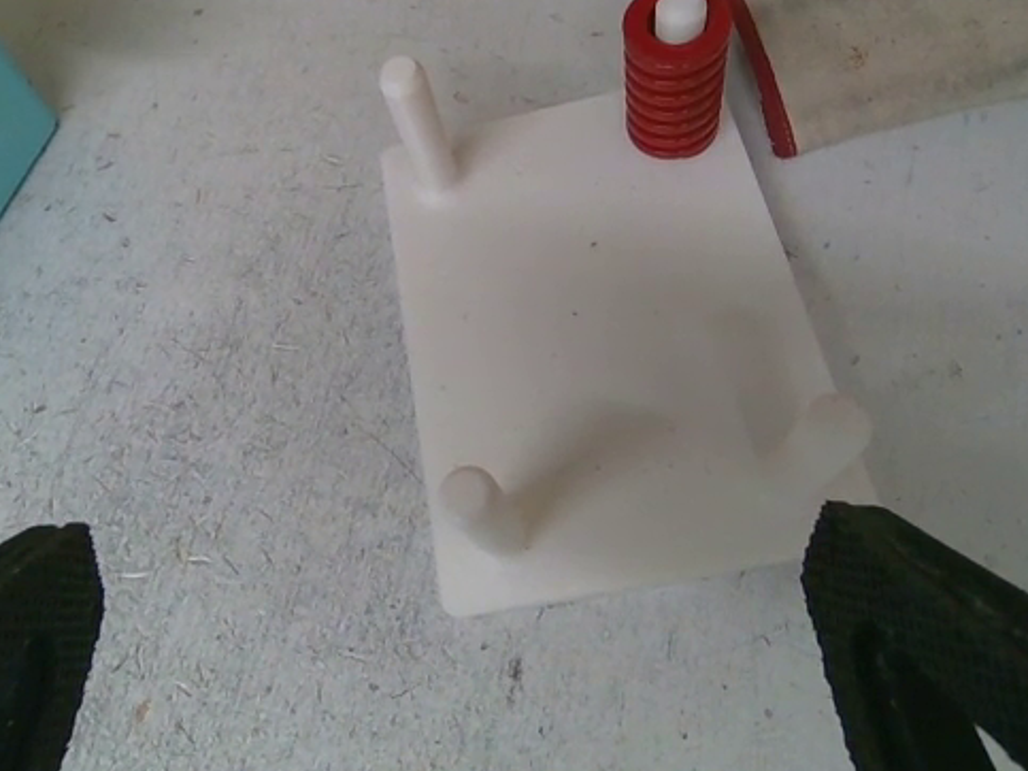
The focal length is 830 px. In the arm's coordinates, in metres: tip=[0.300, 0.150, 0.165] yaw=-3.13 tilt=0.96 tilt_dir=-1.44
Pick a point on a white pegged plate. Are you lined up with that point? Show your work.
White pegged plate: at (605, 339)
Where the gripper would land if it went straight down: (534, 642)
Error right in the picture ≈ 0.027 m
Error up in the picture ≈ 0.084 m
Picture right, in the arm's axes = (cos(yaw), sin(yaw)) = (cos(-3.13), sin(-3.13)) = (-1.000, -0.012)
Picture up, in the arm's axes = (-sin(yaw), cos(yaw)) = (0.012, -1.000)
Move = error right · picture right + error up · picture up = 0.027 · (-1.000, -0.012) + 0.084 · (0.012, -1.000) = (-0.026, -0.084) m
Goal = tip + move = (0.300, 0.150) + (-0.026, -0.084) = (0.274, 0.066) m
Distance to move = √((-0.026)² + (-0.084)²) = 0.088 m
Lined up (within 0.02 m)? 0.088 ≥ 0.02, so no
